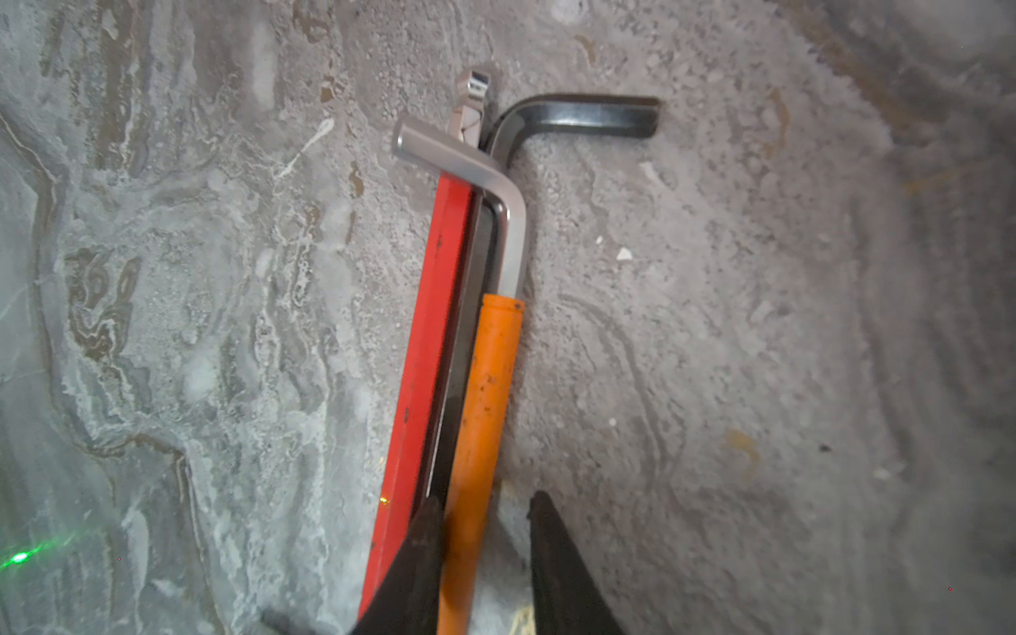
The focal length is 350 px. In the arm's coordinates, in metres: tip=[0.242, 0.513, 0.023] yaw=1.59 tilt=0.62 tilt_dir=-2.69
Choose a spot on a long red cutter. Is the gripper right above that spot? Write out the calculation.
Long red cutter: pixel (424, 357)
Going straight down, the gripper lands at: (479, 513)
Offset right in the picture: about -0.015 m
Offset up in the picture: about 0.038 m
Picture right, in the arm's axes = (cos(yaw), sin(yaw)) = (cos(1.59), sin(1.59)) = (-0.019, 1.000)
Picture up, in the arm's axes = (-sin(yaw), cos(yaw)) = (-1.000, -0.019)
Move = offset right * picture right + offset up * picture up = -0.015 * (-0.019, 1.000) + 0.038 * (-1.000, -0.019) = (-0.038, -0.016) m
New position = tip + move = (0.242, 0.513) + (-0.038, -0.016) = (0.204, 0.497) m
Distance to move = sqrt((-0.038)^2 + (-0.016)^2) = 0.041 m
Lined up (within 0.02 m)? 0.041 >= 0.02, so no
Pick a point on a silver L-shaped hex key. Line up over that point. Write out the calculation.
Silver L-shaped hex key: pixel (495, 181)
Going straight down, the gripper lands at: (479, 513)
Offset right in the picture: about 0.007 m
Offset up in the picture: about 0.083 m
Picture right, in the arm's axes = (cos(yaw), sin(yaw)) = (cos(1.59), sin(1.59)) = (-0.019, 1.000)
Picture up, in the arm's axes = (-sin(yaw), cos(yaw)) = (-1.000, -0.019)
Move = offset right * picture right + offset up * picture up = 0.007 * (-0.019, 1.000) + 0.083 * (-1.000, -0.019) = (-0.083, 0.005) m
New position = tip + move = (0.242, 0.513) + (-0.083, 0.005) = (0.159, 0.518) m
Distance to move = sqrt((-0.083)^2 + 0.005^2) = 0.083 m
Lined up already (within 0.02 m)? 0.083 >= 0.02, so no
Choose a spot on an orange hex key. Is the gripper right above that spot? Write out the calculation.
Orange hex key: pixel (483, 396)
Going straight down, the gripper lands at: (479, 513)
Offset right in the picture: about 0.003 m
Offset up in the picture: about 0.029 m
Picture right, in the arm's axes = (cos(yaw), sin(yaw)) = (cos(1.59), sin(1.59)) = (-0.019, 1.000)
Picture up, in the arm's axes = (-sin(yaw), cos(yaw)) = (-1.000, -0.019)
Move = offset right * picture right + offset up * picture up = 0.003 * (-0.019, 1.000) + 0.029 * (-1.000, -0.019) = (-0.029, 0.002) m
New position = tip + move = (0.242, 0.513) + (-0.029, 0.002) = (0.213, 0.515) m
Distance to move = sqrt((-0.029)^2 + 0.002^2) = 0.029 m
Lined up (within 0.02 m)? 0.029 >= 0.02, so no
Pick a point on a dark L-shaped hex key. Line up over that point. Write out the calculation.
Dark L-shaped hex key: pixel (582, 118)
Going straight down, the gripper lands at: (479, 513)
Offset right in the picture: about 0.030 m
Offset up in the picture: about 0.098 m
Picture right, in the arm's axes = (cos(yaw), sin(yaw)) = (cos(1.59), sin(1.59)) = (-0.019, 1.000)
Picture up, in the arm's axes = (-sin(yaw), cos(yaw)) = (-1.000, -0.019)
Move = offset right * picture right + offset up * picture up = 0.030 * (-0.019, 1.000) + 0.098 * (-1.000, -0.019) = (-0.099, 0.028) m
New position = tip + move = (0.242, 0.513) + (-0.099, 0.028) = (0.143, 0.541) m
Distance to move = sqrt((-0.099)^2 + 0.028^2) = 0.103 m
Lined up already (within 0.02 m)? 0.103 >= 0.02, so no
